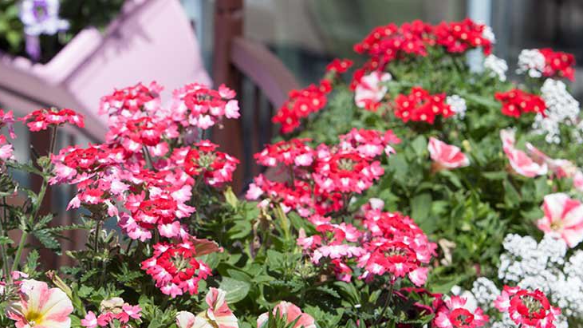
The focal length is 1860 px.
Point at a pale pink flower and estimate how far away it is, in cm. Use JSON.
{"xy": [41, 310], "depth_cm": 148.1}
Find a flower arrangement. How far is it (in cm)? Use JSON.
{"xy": [175, 325], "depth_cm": 151.9}
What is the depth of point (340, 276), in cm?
161.7
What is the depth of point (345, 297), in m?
1.642
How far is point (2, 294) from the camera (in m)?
1.492
